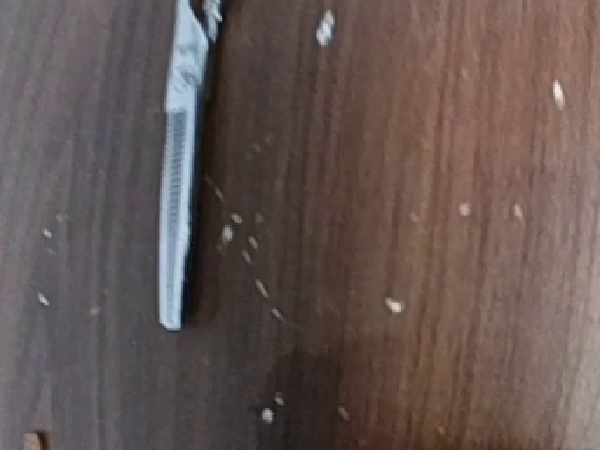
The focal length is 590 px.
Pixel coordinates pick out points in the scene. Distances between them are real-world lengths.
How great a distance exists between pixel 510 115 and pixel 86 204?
0.13 m

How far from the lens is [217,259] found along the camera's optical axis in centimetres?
15.8

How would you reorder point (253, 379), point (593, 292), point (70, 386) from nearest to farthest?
point (593, 292) → point (253, 379) → point (70, 386)

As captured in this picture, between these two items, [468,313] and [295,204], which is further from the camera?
[295,204]

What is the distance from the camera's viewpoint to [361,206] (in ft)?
0.47

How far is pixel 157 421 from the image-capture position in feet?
0.53

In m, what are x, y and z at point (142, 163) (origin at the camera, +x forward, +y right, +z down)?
(0.174, -0.048, -0.019)

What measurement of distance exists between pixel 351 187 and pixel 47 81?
0.13 metres

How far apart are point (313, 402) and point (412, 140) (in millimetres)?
69

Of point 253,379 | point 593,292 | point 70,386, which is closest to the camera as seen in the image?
point 593,292

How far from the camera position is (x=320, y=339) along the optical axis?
14.3cm

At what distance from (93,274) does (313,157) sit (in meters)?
0.08

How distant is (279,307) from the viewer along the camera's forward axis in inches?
5.86

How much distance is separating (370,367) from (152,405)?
0.220ft

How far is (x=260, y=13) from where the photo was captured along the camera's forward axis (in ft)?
0.54

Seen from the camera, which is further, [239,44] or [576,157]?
[239,44]

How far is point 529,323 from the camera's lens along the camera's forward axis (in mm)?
124

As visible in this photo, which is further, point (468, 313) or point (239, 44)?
point (239, 44)

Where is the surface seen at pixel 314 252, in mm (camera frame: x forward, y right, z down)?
(147, 4, 7)

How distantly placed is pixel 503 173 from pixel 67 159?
13.9 cm

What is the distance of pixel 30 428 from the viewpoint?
7.15 inches

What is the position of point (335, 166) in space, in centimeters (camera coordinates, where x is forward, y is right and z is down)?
(14.8, 0.9, -1.5)

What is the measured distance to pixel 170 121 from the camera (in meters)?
0.17
